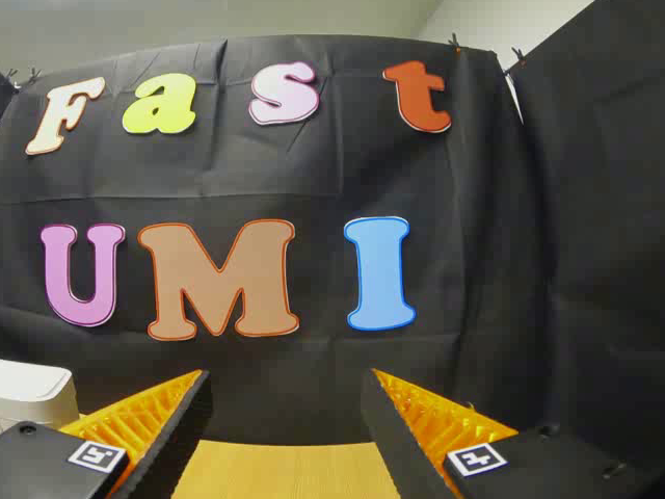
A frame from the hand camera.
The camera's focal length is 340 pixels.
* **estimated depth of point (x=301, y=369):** 72.4 cm
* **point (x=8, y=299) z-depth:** 63.1 cm
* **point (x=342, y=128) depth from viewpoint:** 82.0 cm
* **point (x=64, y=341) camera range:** 65.9 cm
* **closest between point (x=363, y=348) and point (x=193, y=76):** point (x=363, y=348)
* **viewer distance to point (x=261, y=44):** 92.7 cm
